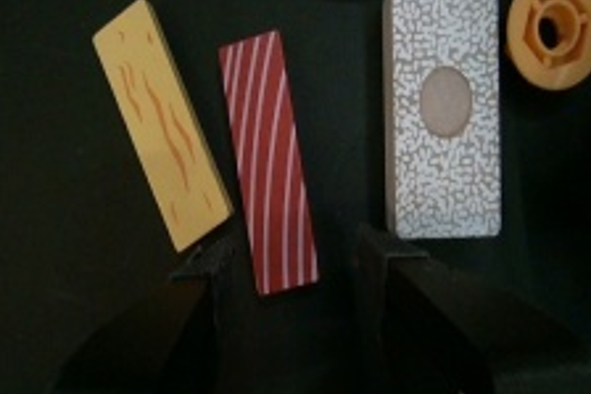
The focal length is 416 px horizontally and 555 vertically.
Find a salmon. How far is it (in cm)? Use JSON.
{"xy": [267, 159], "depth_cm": 14.9}
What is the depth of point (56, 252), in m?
0.17
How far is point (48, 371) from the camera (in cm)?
17.0
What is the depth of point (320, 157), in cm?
15.7
